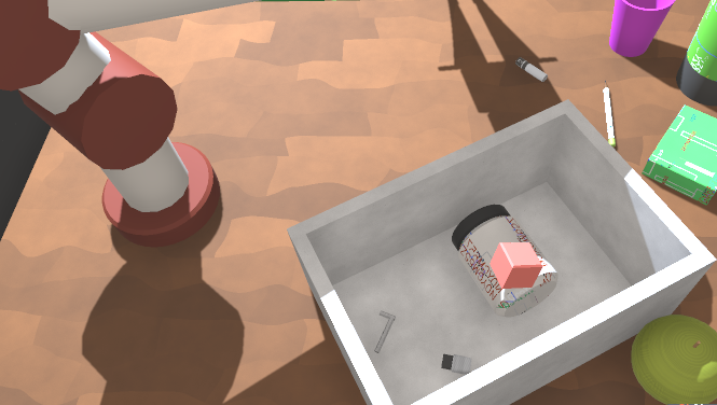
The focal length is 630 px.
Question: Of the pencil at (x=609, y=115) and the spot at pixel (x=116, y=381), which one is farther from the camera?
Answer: The pencil at (x=609, y=115).

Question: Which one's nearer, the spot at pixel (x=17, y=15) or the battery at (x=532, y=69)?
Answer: The spot at pixel (x=17, y=15).

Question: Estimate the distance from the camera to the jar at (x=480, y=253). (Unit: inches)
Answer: About 23.2 inches.

